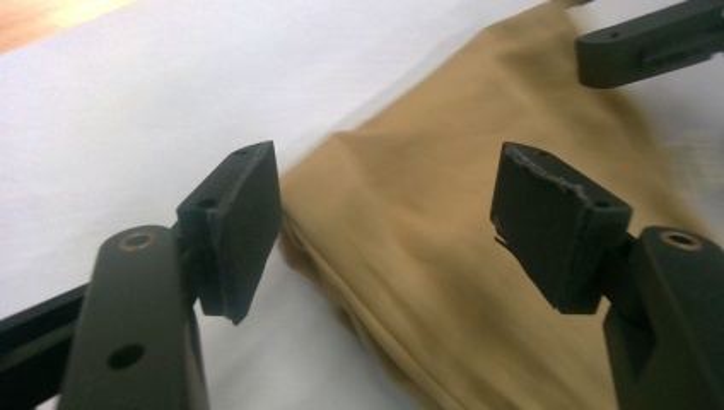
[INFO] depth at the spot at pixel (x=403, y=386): 0.127 metres
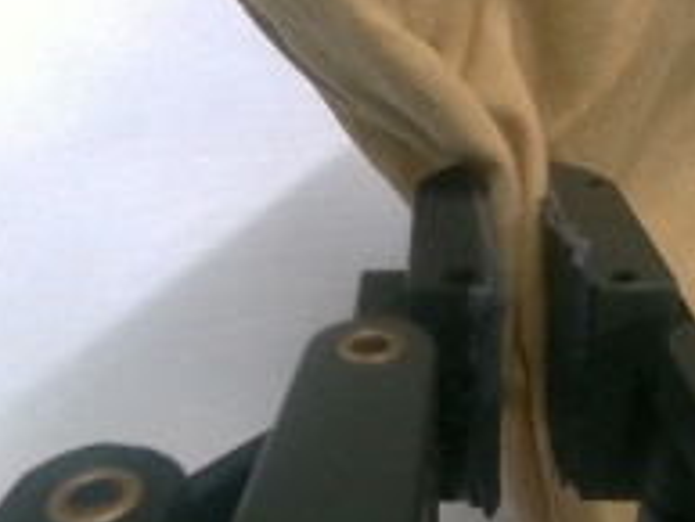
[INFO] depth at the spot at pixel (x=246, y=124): 0.231 metres
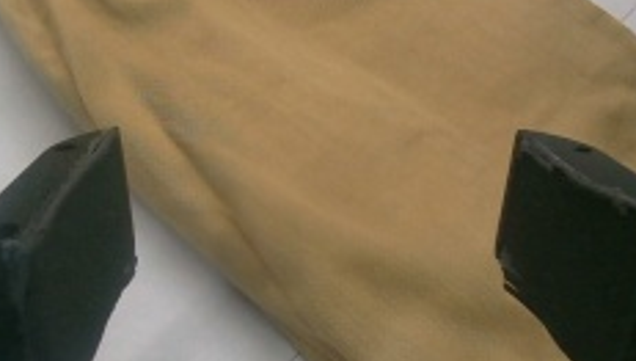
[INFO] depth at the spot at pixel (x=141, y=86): 0.152 metres
